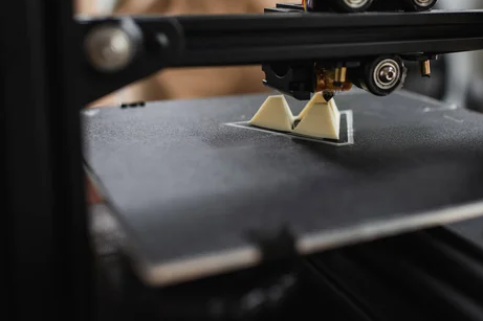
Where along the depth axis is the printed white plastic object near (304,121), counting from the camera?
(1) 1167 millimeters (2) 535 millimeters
(2)
